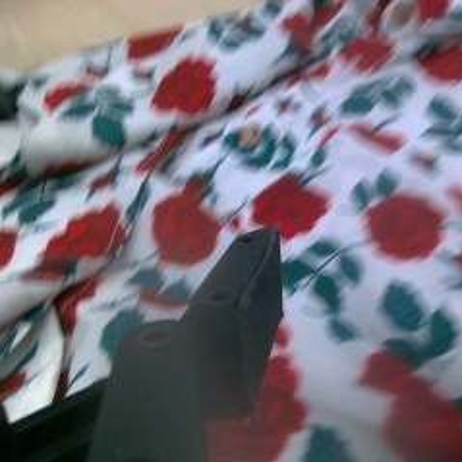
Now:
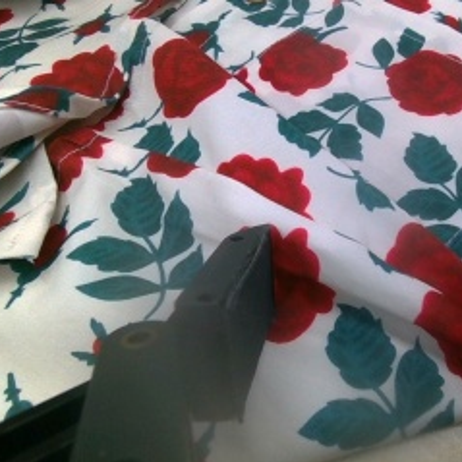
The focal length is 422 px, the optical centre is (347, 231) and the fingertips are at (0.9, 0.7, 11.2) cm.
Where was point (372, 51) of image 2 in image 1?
[353, 193]
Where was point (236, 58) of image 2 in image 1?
[230, 205]
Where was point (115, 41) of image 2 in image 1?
[120, 197]
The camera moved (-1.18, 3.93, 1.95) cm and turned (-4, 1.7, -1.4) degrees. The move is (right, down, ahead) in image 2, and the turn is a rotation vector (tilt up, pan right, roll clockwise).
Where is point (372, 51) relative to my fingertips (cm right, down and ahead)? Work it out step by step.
Match in image 1: (353, 193)
Lens distortion: small
Without the rotation = (353, 193) rotated by (4, -1.7, 1.4) degrees = (342, 163)
Parallax in y = 163 - 51 = 112 px
Pixels from centre = 163 - 231 = -68 px
Depth = (focal length * move down - pixels from centre * move ahead) / parallax = (422 * 3.93 - (-68) * 1.95) / 112 = (1658.46 - (-132.6)) / 112 = 1791.06 / 112 = 16.0 cm
Right of the camera = (x - centre x) * depth / focal length = (372 - 347) * 16.0 / 422 = 0.9 cm
Down from the camera = (y - centre y) * depth / focal length = (51 - 231) * 16.0 / 422 = -6.8 cm
From the fingertips = (right, down, depth) - fingertips = (0.9, -6.8, 16.0) - (0.9, 0.7, 11.2) = (0.0, -7.5, 4.8) cm
Would the fingertips close on that exact spot? no
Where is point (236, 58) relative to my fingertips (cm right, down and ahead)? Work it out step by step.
Match in image 1: (230, 205)
Lens distortion: small
Without the rotation = (230, 205) rotated by (4, -1.7, 1.4) degrees = (217, 172)
Parallax in y = 172 - 58 = 114 px
Pixels from centre = 172 - 231 = -59 px
Depth = (focal length * move down - pixels from centre * move ahead) / parallax = (422 * 3.93 - (-59) * 1.95) / 114 = (1658.46 - (-115.05)) / 114 = 1773.51 / 114 = 15.6 cm
Right of the camera = (x - centre x) * depth / focal length = (236 - 347) * 15.6 / 422 = -4.1 cm
Down from the camera = (y - centre y) * depth / focal length = (58 - 231) * 15.6 / 422 = -6.4 cm
From the fingertips = (right, down, depth) - fingertips = (-4.1, -6.4, 15.6) - (0.9, 0.7, 11.2) = (-5.0, -7.1, 4.4) cm
Would the fingertips close on that exact spot? no
